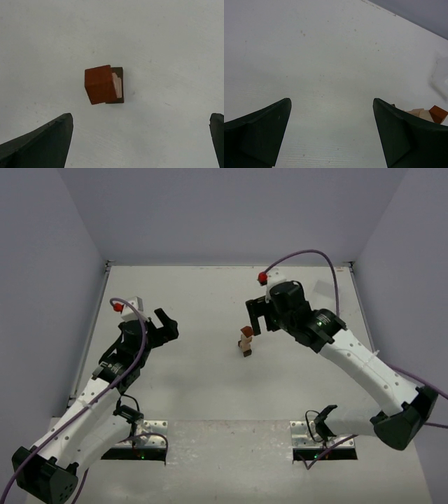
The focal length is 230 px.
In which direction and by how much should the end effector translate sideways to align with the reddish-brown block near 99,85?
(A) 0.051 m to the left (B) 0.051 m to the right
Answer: (A) 0.051 m to the left
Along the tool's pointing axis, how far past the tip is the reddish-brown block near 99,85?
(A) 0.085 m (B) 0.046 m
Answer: (A) 0.085 m
